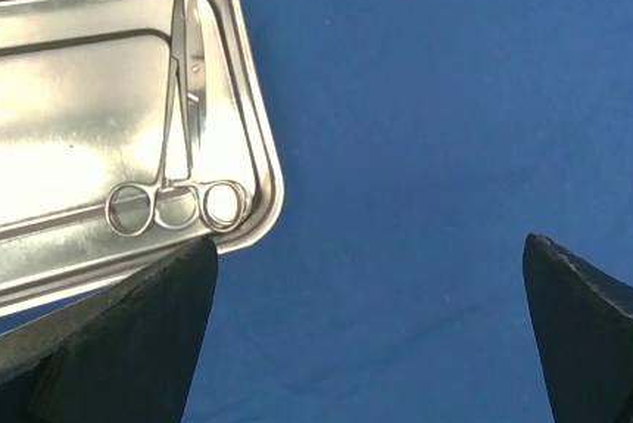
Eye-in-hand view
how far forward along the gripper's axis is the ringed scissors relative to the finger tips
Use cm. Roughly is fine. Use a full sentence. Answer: The fingertips would draw even with the ringed scissors after a forward move of 17 cm.
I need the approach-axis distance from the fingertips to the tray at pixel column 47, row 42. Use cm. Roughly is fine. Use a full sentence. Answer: Moving straight along its axis, the tool tip reaches the level of the tray after 16 cm.
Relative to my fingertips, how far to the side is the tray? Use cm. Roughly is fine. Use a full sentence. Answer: The lateral offset of the tray from the gripper fingertips is 18 cm left.
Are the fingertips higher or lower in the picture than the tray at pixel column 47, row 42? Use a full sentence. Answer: The fingertips are lower in the picture.
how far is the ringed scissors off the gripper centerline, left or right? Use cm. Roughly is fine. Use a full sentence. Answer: The lateral shift required before the jaws line up with the ringed scissors is 11 cm left.
